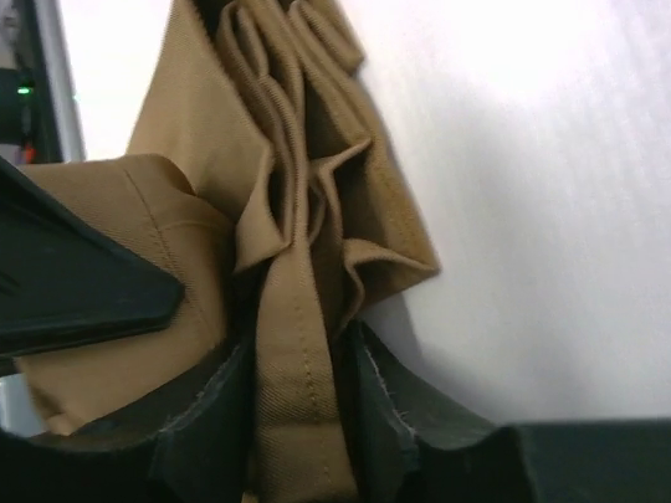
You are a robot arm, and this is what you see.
In this image, the depth of point [548, 358] is roughly 10.1 cm.
In this image, the depth of point [307, 323] is roughly 11.4 cm.
Measured from the camera, point [415, 60] is 11.9 cm away.
